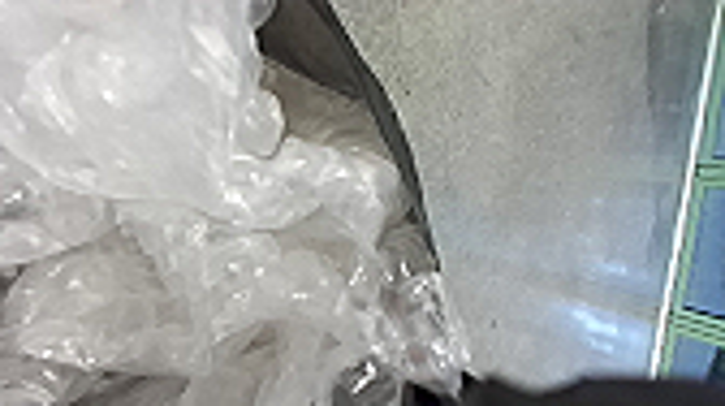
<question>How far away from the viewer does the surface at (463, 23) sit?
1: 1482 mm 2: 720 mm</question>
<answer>2</answer>
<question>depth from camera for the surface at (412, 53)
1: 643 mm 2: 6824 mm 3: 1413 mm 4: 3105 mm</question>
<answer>1</answer>
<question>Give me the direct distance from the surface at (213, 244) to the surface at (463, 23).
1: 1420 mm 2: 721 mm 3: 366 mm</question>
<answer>2</answer>
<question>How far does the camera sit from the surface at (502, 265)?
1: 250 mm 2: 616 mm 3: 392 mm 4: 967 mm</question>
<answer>4</answer>
